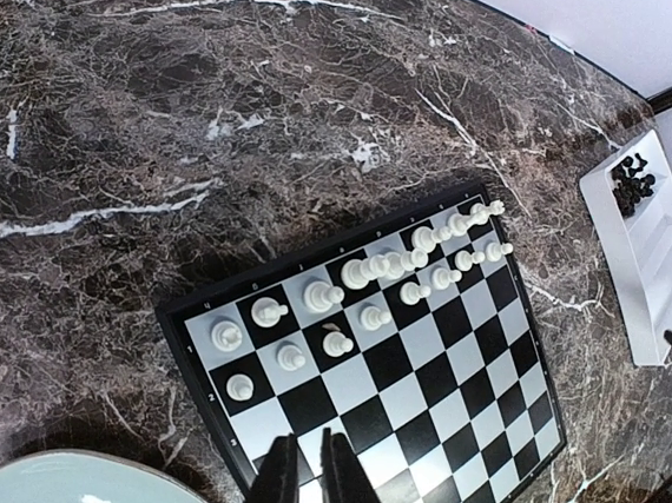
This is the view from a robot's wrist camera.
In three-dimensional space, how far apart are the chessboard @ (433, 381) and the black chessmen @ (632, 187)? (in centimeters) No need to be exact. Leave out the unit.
44

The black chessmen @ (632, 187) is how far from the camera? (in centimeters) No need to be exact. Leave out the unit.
44

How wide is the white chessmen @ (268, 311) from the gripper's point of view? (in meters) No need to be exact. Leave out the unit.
0.02

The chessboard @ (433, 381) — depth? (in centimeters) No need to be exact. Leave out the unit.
27

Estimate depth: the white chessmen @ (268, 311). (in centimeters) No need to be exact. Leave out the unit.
24

